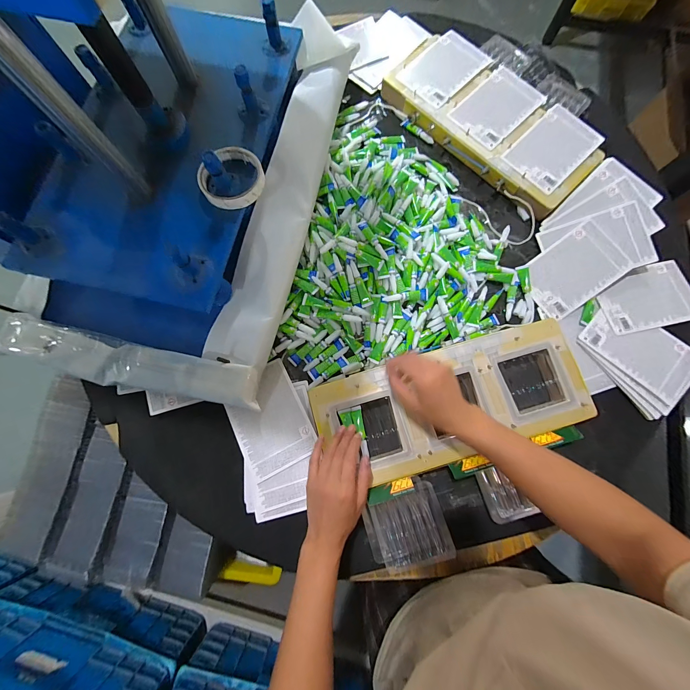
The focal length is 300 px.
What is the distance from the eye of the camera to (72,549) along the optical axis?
1.883 feet

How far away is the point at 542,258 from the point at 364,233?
1.067 ft

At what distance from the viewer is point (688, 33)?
139.9 cm

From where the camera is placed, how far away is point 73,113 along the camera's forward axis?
301 mm

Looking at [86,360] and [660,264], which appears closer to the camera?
[86,360]

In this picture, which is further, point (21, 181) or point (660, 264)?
point (660, 264)

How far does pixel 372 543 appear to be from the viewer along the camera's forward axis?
44.7cm

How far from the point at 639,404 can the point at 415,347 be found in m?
0.378

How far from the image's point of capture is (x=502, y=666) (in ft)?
0.786

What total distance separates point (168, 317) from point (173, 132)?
0.863ft

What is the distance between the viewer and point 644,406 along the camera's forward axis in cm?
48.6

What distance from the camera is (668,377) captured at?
486 millimetres

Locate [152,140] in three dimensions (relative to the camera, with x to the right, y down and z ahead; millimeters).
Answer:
(-270, -287, 414)

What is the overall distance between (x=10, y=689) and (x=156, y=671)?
6.90 inches

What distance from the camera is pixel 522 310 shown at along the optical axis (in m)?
0.527

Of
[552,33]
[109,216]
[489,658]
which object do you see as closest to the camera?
[489,658]

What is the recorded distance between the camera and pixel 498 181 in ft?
1.845

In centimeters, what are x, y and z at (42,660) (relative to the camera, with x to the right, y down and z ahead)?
(-45.4, 47.2, 44.3)

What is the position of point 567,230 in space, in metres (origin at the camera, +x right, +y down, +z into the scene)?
(0.405, -0.208, 0.539)

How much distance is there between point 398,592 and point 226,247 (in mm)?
620

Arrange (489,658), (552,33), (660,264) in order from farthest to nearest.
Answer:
(552,33) → (660,264) → (489,658)

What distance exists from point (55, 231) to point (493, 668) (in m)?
0.684

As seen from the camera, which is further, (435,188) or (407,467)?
(435,188)
